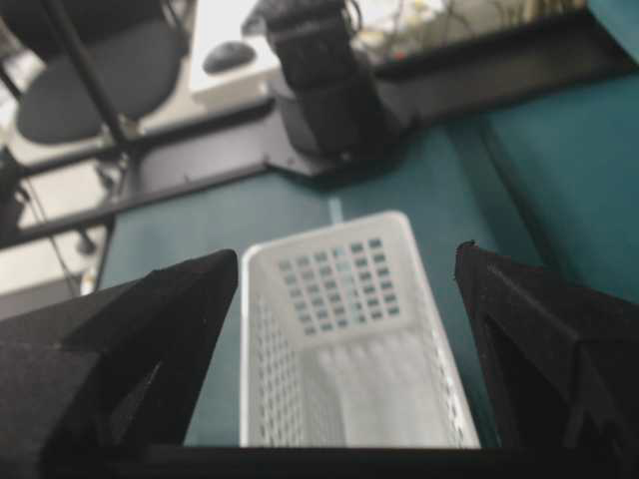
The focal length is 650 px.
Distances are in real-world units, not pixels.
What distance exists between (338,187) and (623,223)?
0.985 ft

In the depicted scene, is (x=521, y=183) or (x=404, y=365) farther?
(x=521, y=183)

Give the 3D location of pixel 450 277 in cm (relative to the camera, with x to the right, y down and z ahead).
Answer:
(12.6, 2.7, 60.4)

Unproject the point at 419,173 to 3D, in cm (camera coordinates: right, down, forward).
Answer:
(11.7, -8.5, 72.9)

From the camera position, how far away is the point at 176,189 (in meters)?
0.819

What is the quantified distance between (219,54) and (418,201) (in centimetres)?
57.7

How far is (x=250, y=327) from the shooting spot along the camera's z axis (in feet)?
1.512

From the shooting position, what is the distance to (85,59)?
0.860 meters

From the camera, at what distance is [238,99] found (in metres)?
1.116

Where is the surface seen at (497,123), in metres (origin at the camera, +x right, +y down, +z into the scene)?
(0.214, -0.147, 0.760)

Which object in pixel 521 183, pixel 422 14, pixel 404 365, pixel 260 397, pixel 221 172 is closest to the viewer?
pixel 260 397

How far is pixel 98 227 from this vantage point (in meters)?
0.826

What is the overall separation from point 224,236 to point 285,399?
286 millimetres

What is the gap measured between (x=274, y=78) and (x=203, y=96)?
35.0cm

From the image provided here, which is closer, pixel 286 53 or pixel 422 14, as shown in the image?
pixel 286 53

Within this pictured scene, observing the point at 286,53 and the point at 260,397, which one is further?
the point at 286,53

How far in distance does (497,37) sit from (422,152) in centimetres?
24.8

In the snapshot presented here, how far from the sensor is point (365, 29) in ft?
3.485

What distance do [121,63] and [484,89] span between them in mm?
1136

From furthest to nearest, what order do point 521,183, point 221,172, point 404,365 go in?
point 221,172 → point 521,183 → point 404,365

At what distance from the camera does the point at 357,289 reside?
1.779ft

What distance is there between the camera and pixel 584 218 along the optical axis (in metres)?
0.619

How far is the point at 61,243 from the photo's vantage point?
838 millimetres
